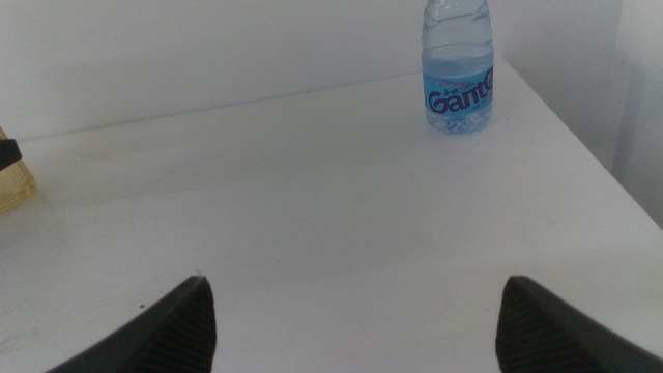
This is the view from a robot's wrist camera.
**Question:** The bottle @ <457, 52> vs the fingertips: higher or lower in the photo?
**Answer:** The bottle @ <457, 52> is higher in the photo.

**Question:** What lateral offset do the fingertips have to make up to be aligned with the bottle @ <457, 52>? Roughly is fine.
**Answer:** Estimate: 10 cm to the right.

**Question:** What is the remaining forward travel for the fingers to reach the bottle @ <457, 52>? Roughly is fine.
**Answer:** Something like 33 cm.

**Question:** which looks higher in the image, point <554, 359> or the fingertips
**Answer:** The fingertips are higher in the image.

